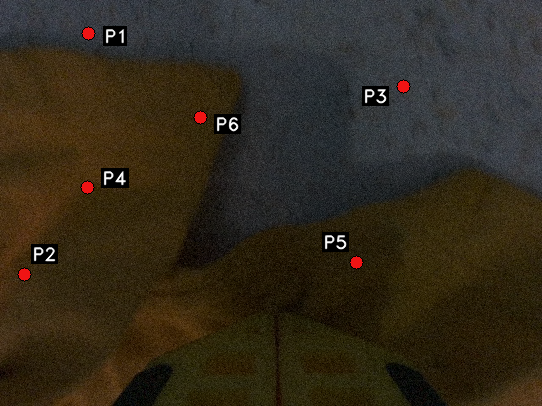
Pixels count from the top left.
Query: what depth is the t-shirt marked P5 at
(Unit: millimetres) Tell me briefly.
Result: About 85 mm.
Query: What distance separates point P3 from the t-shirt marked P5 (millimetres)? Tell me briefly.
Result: Close to 44 mm.
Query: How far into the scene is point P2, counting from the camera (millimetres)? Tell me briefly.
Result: Estimated at 89 mm.
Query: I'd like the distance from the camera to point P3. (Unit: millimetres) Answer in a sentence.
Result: The camera is 77 mm from point P3.
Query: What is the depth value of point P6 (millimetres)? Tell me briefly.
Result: 84 mm.
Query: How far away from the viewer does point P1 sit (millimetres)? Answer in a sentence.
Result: It's about 88 mm away.
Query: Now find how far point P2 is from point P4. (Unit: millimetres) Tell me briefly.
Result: Roughly 29 mm.
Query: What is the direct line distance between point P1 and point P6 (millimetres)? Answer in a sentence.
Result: I'd say 39 mm.
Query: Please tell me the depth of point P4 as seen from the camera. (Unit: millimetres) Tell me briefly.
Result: Depth: 90 mm.
